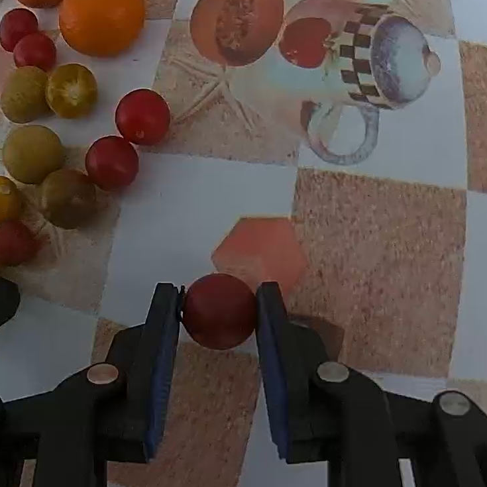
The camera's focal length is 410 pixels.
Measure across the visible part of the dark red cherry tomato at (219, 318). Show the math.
True size ~ 2.4 cm
Opposite edges: (219, 272), (219, 350)
Size in the image = 350 - 272 = 78 px
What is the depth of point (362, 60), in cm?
14.8
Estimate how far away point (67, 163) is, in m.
0.166
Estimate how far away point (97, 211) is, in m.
0.157
